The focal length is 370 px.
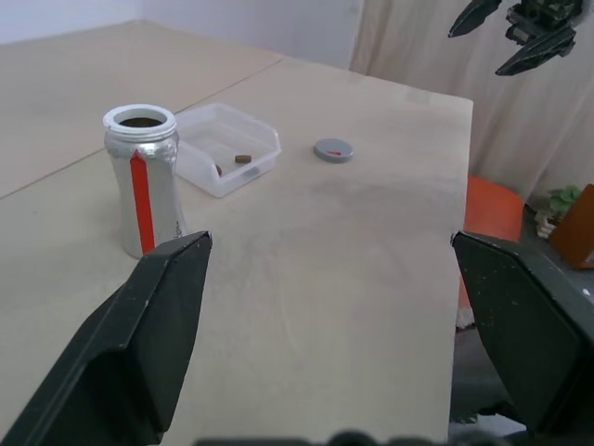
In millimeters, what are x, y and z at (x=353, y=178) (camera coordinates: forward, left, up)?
(419, -65, 52)

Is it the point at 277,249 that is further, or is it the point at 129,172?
the point at 277,249

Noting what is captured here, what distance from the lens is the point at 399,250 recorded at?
332 millimetres

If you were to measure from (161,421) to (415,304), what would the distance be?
0.249m

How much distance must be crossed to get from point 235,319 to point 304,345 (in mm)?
51

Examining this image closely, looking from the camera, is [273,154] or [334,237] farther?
[273,154]

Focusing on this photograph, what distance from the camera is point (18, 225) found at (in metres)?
0.292

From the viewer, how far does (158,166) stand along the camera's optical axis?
0.809ft

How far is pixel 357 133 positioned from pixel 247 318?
34.9 cm

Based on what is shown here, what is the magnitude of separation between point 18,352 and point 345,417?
0.197 meters

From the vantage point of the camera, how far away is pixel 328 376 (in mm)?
228

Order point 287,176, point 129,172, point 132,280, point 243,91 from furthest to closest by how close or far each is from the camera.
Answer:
point 243,91 > point 287,176 > point 129,172 > point 132,280

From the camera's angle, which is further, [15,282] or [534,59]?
[534,59]

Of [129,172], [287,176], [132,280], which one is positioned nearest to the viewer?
[132,280]

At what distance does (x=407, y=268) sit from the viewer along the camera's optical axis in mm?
315

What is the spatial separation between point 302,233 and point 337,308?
8.6cm

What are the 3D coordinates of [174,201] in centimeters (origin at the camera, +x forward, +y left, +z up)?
(27.3, 9.1, 1.7)

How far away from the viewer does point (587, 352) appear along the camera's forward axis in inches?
2.23

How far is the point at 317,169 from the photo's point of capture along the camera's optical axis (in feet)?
1.393

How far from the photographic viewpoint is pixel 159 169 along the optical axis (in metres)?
0.248

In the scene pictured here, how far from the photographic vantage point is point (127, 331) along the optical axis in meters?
0.059

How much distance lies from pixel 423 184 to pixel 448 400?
0.873 feet

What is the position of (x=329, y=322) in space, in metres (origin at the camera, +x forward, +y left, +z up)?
(0.260, -0.023, -0.070)
